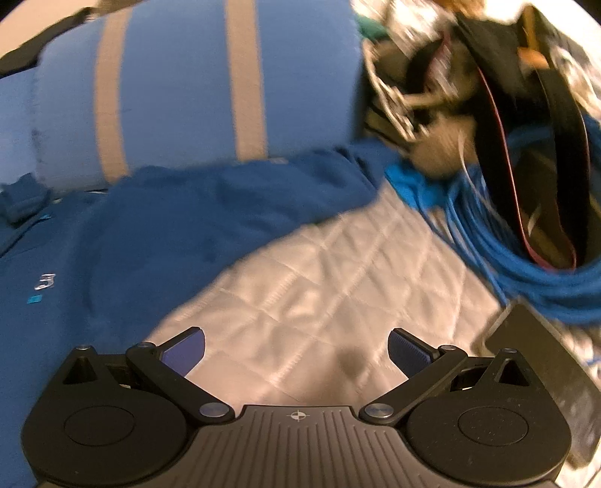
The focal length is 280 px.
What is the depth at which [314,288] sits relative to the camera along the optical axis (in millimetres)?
215

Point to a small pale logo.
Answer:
[45,281]

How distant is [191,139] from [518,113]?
45.1 centimetres

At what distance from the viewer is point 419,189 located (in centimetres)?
32.7

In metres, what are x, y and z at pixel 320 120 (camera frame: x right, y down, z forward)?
(0.032, -0.211, 0.380)

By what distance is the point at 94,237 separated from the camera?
8.25 inches

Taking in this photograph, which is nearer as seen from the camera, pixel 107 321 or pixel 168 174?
pixel 107 321

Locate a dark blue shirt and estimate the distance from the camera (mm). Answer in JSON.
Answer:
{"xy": [124, 225], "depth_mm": 228}

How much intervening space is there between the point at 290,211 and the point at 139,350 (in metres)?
0.194

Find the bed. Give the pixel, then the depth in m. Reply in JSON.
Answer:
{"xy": [319, 285], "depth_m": 0.218}

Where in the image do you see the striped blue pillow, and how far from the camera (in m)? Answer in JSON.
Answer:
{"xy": [195, 86], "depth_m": 0.322}

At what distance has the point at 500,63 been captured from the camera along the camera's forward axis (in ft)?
0.802

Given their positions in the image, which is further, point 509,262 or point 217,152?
point 217,152

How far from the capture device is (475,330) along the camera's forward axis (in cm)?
18.1

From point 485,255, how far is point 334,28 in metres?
0.381

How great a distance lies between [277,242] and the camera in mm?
252

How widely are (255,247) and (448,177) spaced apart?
0.263m

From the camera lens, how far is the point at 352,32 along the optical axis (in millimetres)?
326

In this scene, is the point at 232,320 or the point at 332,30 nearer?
the point at 232,320

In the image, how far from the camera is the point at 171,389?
0.064 meters

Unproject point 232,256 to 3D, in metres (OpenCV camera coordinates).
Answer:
(-0.052, -0.006, 0.221)
